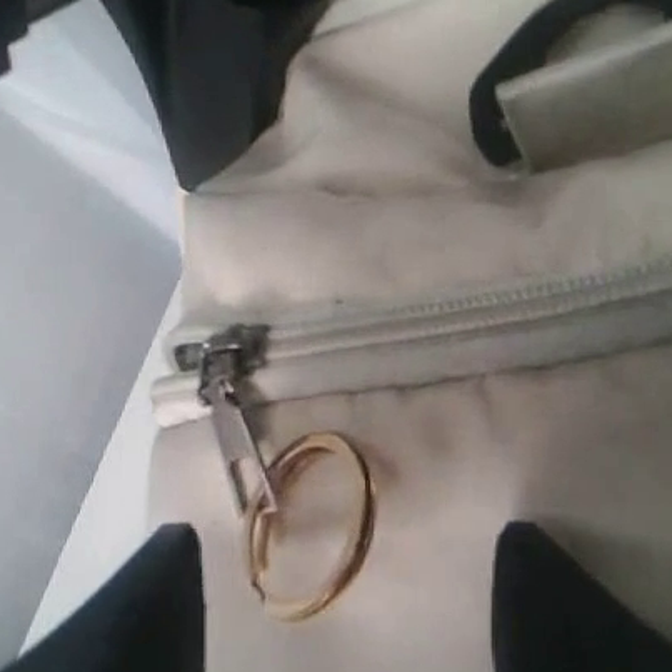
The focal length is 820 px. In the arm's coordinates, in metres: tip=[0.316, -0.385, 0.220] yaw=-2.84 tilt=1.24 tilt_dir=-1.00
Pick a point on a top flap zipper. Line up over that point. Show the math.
Top flap zipper: pixel (554, 310)
Spot straight below the gripper: (409, 625)
Error right in the image ~ 0.040 m
Error up in the image ~ 0.031 m
Image right, in the arm's axes = (cos(yaw), sin(yaw)) = (cos(-2.84), sin(-2.84)) = (-0.955, -0.297)
Image up, in the arm's axes = (-sin(yaw), cos(yaw)) = (0.297, -0.955)
Move = error right * image right + error up * image up = 0.040 * (-0.955, -0.297) + 0.031 * (0.297, -0.955) = (-0.029, -0.041) m
New position = tip + move = (0.316, -0.385) + (-0.029, -0.041) = (0.287, -0.426) m
Length of the move = sqrt((-0.029)**2 + (-0.041)**2) = 0.050 m
Lined up before moving (within 0.02 m)? 0.050 >= 0.02, so no
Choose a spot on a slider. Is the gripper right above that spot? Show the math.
Slider: pixel (222, 356)
Spot straight below the gripper: (409, 625)
Error right in the image ~ -0.014 m
Error up in the image ~ 0.042 m
Image right, in the arm's axes = (cos(yaw), sin(yaw)) = (cos(-2.84), sin(-2.84)) = (-0.955, -0.297)
Image up, in the arm's axes = (-sin(yaw), cos(yaw)) = (0.297, -0.955)
Move = error right * image right + error up * image up = -0.014 * (-0.955, -0.297) + 0.042 * (0.297, -0.955) = (0.026, -0.036) m
New position = tip + move = (0.316, -0.385) + (0.026, -0.036) = (0.342, -0.421) m
Length of the move = sqrt(0.026**2 + (-0.036)**2) = 0.044 m
Lined up (within 0.02 m)? 0.044 >= 0.02, so no
